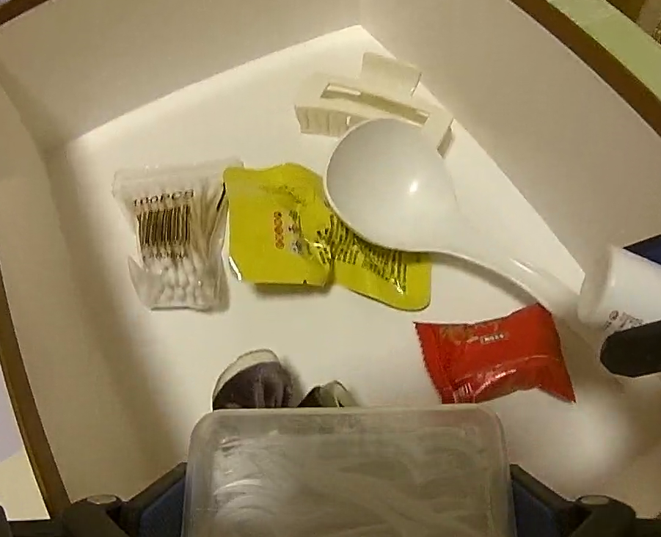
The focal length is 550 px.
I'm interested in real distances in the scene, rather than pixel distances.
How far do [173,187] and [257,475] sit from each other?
0.603 feet

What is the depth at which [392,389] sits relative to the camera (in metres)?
0.241

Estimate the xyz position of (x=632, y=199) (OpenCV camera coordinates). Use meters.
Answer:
(0.130, -0.033, 0.211)

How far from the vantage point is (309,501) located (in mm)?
121

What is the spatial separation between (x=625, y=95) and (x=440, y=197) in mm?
107

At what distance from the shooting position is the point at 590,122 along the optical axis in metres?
0.216

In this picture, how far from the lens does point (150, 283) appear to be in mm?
247

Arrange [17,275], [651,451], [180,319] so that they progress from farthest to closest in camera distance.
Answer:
[180,319], [651,451], [17,275]

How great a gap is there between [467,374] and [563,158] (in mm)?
116

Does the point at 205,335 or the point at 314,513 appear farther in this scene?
the point at 205,335

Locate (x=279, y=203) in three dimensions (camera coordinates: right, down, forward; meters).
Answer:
(-0.024, -0.031, 0.256)

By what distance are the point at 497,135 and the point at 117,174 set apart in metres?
0.216

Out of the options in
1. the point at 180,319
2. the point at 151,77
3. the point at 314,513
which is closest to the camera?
the point at 314,513

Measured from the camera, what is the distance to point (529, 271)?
25.3 centimetres

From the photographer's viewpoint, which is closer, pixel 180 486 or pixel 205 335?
pixel 180 486

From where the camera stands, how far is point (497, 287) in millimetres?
264

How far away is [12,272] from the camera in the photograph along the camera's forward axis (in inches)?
6.53

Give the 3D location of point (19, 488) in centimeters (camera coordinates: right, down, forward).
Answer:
(-15.4, 10.2, 21.9)

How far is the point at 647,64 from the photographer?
0.359 m

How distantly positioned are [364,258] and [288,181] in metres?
0.055

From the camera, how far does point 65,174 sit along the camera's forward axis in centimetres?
30.5

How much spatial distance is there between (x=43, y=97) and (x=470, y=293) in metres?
0.265

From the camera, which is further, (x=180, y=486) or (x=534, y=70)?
(x=534, y=70)
